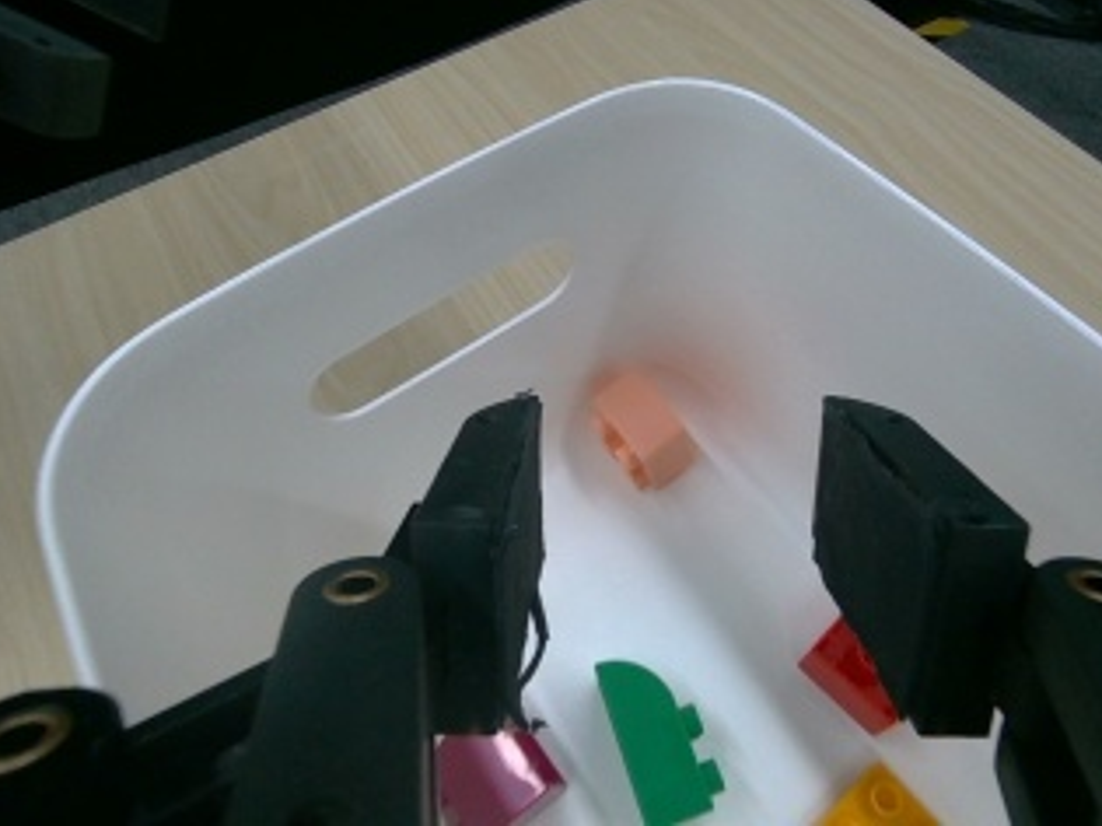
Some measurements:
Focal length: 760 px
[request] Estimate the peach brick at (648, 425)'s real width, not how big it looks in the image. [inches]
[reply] roughly 1.0 inches
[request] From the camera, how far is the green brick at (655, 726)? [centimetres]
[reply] roughly 22.6 centimetres
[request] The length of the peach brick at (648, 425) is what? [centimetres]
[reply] roughly 4.7 centimetres
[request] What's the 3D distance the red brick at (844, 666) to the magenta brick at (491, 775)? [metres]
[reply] roughly 0.110 metres
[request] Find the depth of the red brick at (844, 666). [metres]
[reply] roughly 0.231 metres
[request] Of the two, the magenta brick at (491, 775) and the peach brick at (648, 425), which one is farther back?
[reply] the peach brick
